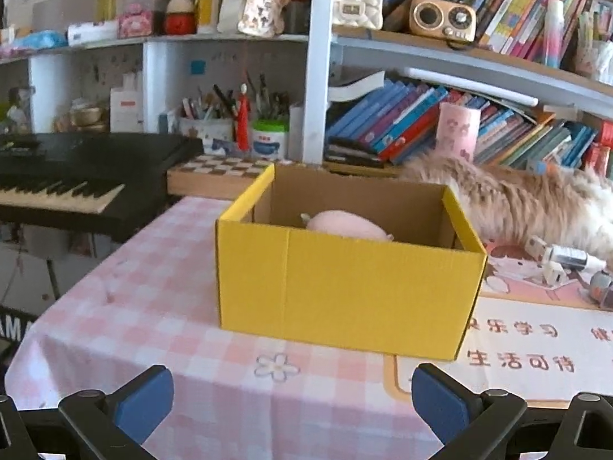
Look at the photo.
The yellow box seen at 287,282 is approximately 23 centimetres in width.
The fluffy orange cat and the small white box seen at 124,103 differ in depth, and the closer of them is the fluffy orange cat.
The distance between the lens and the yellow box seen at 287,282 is 37 centimetres.
